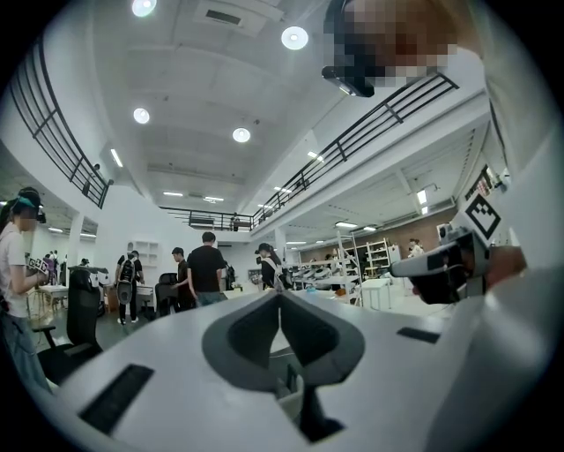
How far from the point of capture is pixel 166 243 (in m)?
3.010

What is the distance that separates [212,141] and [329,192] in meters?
5.019

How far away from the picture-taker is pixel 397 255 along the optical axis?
520.5 centimetres

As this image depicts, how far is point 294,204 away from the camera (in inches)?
133.29

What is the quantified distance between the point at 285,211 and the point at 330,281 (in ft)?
6.979

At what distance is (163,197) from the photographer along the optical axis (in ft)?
21.443

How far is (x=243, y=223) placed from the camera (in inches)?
252.12

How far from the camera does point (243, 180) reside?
7217 millimetres

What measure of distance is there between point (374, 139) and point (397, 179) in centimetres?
111.5

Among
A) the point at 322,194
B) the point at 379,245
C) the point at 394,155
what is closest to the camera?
the point at 394,155

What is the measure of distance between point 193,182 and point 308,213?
668.1 cm

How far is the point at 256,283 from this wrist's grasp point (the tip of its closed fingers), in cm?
214.1

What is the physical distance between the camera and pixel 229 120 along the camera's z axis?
3.829 metres

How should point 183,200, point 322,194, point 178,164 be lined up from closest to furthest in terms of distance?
point 322,194
point 178,164
point 183,200

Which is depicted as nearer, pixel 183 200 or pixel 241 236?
pixel 241 236

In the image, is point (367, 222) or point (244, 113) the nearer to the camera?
point (244, 113)

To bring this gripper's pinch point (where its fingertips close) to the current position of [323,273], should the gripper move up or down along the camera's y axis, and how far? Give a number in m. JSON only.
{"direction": "down", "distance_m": 1.048}

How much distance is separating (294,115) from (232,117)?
216.3cm

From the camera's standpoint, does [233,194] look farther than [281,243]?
Yes

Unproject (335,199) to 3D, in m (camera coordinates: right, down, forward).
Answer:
(1.168, -0.582, 2.690)

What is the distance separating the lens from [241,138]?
3.518m

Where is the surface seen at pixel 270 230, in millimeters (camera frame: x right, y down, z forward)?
(-364, 158, 4607)

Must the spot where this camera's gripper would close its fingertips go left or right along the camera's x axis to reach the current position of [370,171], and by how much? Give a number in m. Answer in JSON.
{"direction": "right", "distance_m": 1.538}

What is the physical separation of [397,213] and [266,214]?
5.855m

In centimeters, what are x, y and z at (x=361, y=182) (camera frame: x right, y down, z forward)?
(144.7, -78.6, 209.6)

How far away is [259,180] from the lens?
20.077 feet

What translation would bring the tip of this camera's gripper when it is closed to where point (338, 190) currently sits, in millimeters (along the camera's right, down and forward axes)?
(1140, -765, 2342)
